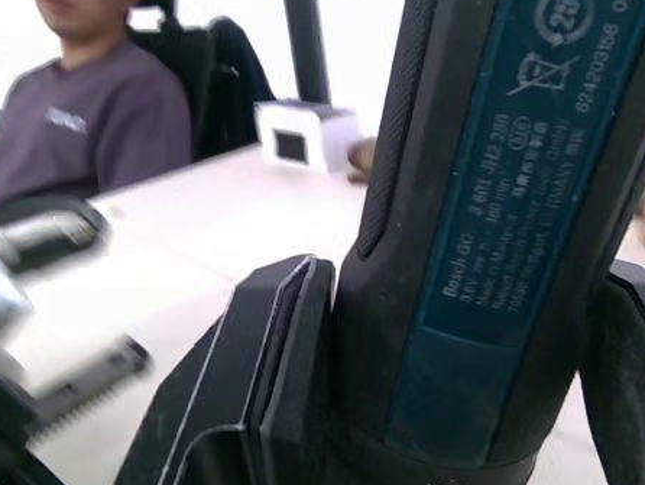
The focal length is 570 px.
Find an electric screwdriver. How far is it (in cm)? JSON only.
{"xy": [557, 25], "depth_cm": 5.8}
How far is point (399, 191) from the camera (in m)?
0.067
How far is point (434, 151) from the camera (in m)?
0.063
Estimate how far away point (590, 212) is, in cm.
6.4
